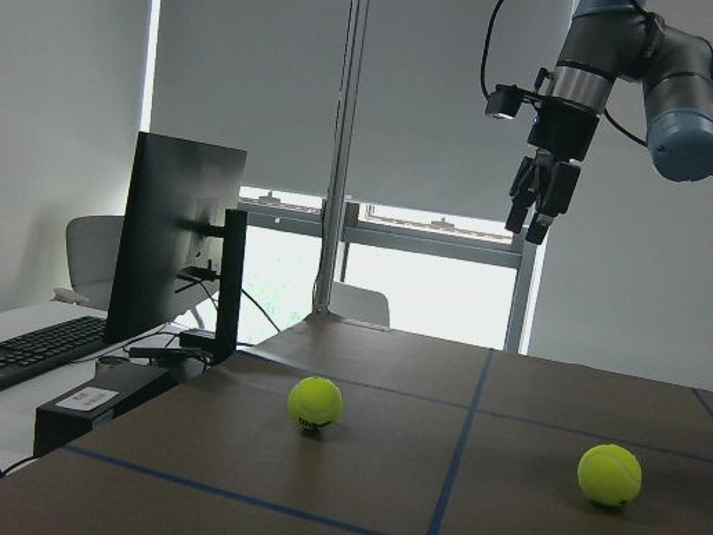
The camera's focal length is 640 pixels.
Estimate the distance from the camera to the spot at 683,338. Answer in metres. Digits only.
2.32
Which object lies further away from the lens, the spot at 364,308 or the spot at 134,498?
spot at 364,308
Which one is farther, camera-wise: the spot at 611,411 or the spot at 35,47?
spot at 35,47
